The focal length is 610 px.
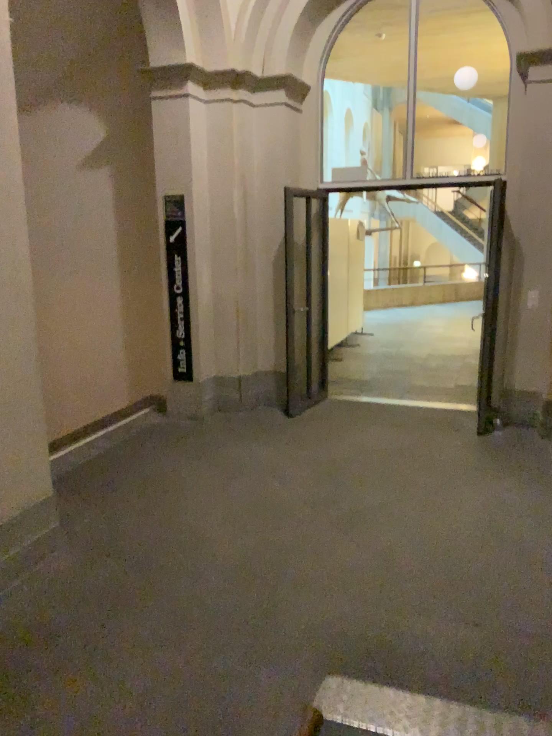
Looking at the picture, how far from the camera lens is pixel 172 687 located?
241cm

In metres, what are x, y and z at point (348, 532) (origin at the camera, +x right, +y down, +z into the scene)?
(0.42, 0.98, 3.64)

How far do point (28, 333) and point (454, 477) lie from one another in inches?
118

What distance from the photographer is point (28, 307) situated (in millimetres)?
3146

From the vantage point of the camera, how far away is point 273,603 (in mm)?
2939

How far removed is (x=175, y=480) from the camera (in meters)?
4.42

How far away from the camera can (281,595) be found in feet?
9.87

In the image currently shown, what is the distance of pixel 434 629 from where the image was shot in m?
2.74

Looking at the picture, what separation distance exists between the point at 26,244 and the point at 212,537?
191cm

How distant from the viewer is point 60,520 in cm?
377

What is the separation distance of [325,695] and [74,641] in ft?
3.72

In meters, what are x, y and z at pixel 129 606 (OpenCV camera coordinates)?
(-0.71, 1.15, 2.94)

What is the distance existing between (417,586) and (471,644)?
0.46 meters

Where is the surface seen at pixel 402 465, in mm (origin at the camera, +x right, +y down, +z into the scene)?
(945, 754, 4629)

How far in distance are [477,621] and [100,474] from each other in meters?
2.84

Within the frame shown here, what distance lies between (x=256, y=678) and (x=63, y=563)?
137cm

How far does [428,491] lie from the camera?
4172 mm

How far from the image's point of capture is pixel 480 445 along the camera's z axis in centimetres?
500
